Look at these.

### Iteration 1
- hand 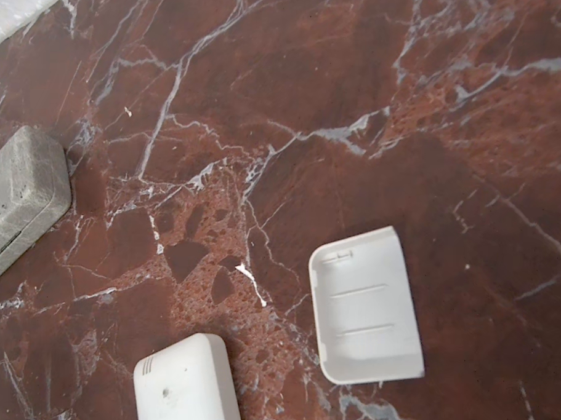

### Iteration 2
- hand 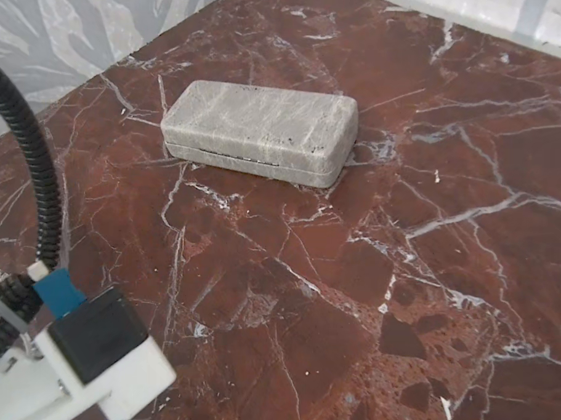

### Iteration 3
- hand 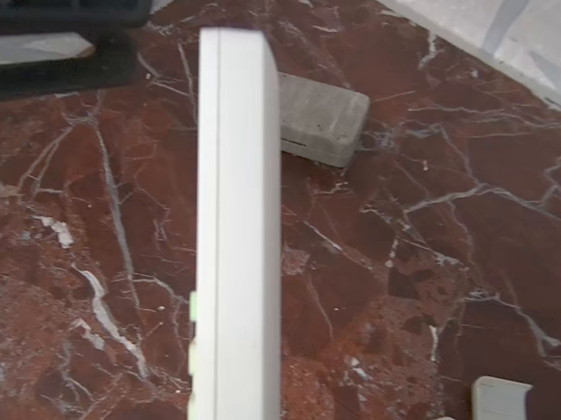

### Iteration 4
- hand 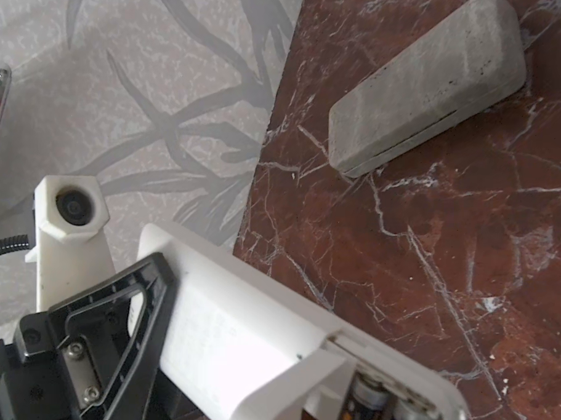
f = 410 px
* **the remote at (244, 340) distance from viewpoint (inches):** 4.9
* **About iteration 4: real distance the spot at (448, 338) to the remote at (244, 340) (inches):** 9.1
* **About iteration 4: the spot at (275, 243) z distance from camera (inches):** 20.4
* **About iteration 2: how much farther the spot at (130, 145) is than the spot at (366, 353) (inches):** 6.5
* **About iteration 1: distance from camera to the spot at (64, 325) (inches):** 10.4
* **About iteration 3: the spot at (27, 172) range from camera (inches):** 16.4
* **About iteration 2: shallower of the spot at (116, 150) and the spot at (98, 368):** spot at (98, 368)
